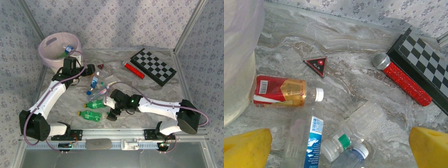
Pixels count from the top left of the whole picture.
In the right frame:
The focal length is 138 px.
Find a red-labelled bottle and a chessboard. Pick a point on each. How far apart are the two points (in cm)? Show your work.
Red-labelled bottle: at (280, 92), depth ≈ 25.0 cm
Chessboard: at (427, 59), depth ≈ 51.0 cm
Offset across the image ≈ 45.4 cm
Depth offset = 51.0 - 25.0 = 26.0 cm
Straight-line distance = √(offset across the image² + depth offset²) = √(45.4² + 26.0²) = 52.3 cm
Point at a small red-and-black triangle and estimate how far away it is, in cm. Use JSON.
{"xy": [316, 64], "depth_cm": 36.1}
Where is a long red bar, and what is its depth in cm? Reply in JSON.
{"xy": [405, 82], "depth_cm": 42.8}
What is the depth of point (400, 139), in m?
0.380
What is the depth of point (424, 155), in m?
0.078
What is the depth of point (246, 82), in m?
0.209
